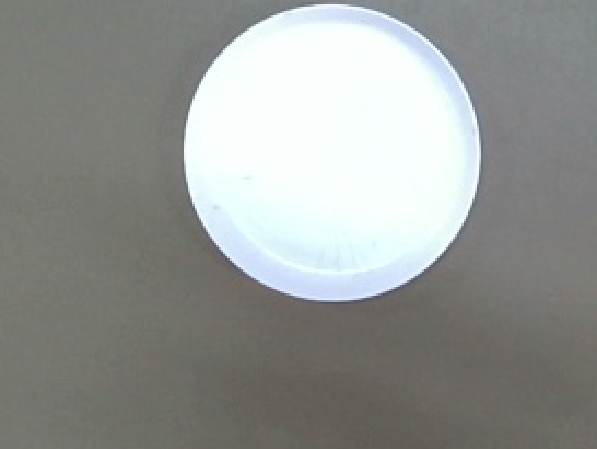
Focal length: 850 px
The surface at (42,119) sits 570 mm from the camera.
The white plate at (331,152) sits 544 mm from the camera.
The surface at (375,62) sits 529 mm from the camera.
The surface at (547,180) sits 531 mm from the camera.
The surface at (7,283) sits 590 mm from the camera.
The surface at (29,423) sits 604 mm from the camera.
